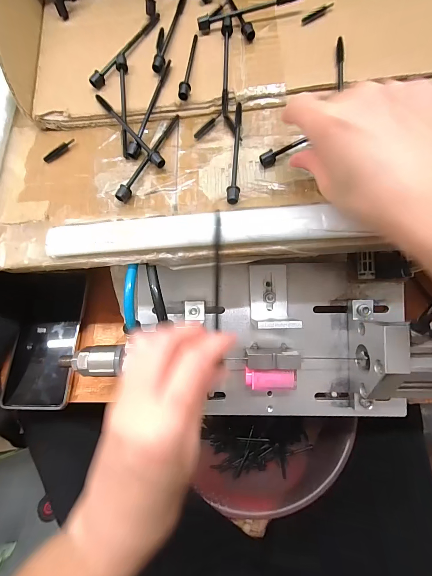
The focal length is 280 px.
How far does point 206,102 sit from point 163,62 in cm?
5.6

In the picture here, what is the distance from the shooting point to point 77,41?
0.929 ft

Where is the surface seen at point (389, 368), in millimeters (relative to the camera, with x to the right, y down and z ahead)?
(136, 63, 219)

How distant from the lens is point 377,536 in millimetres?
386

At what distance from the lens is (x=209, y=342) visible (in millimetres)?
156

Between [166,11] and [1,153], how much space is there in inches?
8.56

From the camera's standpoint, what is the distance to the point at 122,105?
0.860 feet

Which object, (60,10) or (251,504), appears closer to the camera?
(60,10)

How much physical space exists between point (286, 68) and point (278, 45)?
0.028 m

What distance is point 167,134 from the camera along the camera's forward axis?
26.1cm

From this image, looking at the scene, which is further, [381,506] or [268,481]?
[268,481]

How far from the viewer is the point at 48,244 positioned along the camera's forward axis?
229mm

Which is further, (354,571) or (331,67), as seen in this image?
(354,571)

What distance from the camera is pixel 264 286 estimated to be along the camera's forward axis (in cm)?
28.7

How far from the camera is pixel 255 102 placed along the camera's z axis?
25.7 centimetres

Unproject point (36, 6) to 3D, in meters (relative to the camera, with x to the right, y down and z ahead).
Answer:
(-0.188, -0.294, 0.293)

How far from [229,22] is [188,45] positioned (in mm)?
43

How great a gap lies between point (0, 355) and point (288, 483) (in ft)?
1.557

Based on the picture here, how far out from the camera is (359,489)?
42.1 centimetres

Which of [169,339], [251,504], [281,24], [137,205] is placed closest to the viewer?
[169,339]

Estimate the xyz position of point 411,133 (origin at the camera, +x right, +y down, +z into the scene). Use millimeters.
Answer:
(101, -80, 144)

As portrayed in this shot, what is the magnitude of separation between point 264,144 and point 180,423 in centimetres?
23.2

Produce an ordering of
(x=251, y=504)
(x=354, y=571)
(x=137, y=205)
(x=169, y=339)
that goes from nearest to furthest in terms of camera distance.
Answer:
(x=169, y=339)
(x=137, y=205)
(x=354, y=571)
(x=251, y=504)
